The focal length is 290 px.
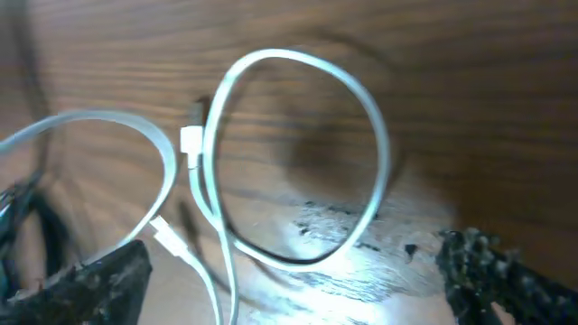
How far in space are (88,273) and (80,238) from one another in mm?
185

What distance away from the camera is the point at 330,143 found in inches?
4.92

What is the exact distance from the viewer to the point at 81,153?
0.213 meters

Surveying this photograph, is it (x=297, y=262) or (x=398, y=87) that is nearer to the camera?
(x=398, y=87)

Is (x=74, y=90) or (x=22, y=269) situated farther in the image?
(x=22, y=269)

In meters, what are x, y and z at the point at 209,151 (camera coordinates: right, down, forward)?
(-0.040, -0.005, 0.155)

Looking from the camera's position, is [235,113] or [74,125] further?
[74,125]

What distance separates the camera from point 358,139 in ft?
0.391

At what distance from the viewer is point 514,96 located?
0.095 metres

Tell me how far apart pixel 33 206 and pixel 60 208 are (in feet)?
0.142

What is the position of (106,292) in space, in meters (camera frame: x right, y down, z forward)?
(-0.046, 0.034, 0.075)

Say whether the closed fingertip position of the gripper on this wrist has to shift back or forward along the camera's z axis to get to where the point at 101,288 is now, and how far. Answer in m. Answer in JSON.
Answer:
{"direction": "back", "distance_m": 0.022}

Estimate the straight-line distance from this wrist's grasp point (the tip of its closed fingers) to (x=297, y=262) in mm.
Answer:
42

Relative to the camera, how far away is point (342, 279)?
0.409 feet

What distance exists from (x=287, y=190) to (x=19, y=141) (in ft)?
0.881

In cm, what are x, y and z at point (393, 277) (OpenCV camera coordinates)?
(4.2, 4.6, 11.5)

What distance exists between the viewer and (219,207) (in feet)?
0.509

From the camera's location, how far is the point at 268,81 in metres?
0.137

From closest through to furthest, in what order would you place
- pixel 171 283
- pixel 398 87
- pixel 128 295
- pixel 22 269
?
pixel 128 295, pixel 398 87, pixel 171 283, pixel 22 269

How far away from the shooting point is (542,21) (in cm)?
9.1

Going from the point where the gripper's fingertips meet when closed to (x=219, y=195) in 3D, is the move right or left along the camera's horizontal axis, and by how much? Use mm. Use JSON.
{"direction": "left", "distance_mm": 35}

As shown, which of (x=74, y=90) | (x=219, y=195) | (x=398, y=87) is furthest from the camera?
(x=74, y=90)

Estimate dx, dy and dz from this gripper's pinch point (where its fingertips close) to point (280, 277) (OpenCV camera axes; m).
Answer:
(-0.003, 0.021, 0.045)

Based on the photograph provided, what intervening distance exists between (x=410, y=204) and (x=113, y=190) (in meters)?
0.186

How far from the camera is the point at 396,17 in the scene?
0.362ft

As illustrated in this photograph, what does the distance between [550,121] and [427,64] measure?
4.2 cm

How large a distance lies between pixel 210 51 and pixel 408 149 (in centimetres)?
10.9
